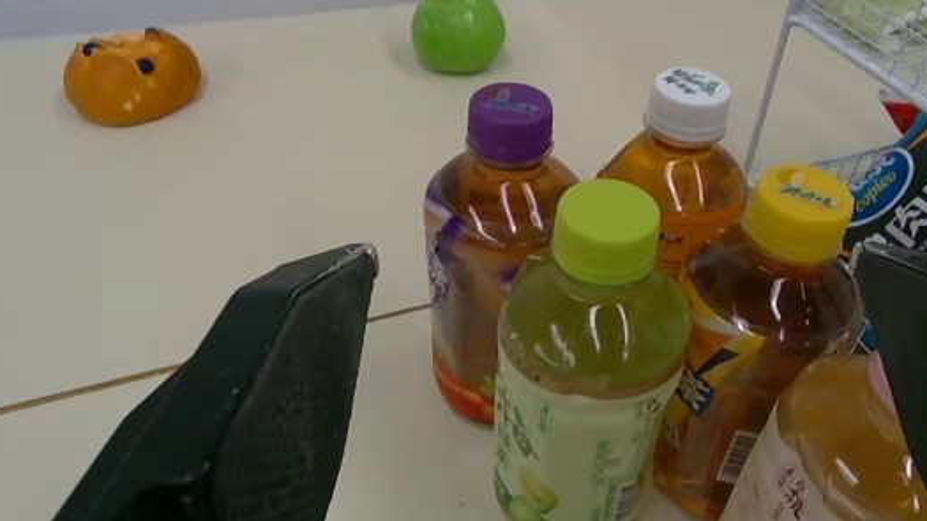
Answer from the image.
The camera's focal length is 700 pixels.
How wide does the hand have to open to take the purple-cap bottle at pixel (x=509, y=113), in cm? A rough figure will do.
about 3 cm

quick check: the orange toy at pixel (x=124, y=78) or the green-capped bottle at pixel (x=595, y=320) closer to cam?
the green-capped bottle

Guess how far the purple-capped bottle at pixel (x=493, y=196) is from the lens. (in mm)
about 247 mm

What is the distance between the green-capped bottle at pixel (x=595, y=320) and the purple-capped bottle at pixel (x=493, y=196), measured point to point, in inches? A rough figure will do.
about 3 in

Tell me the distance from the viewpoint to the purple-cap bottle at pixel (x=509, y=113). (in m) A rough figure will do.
about 0.24 m

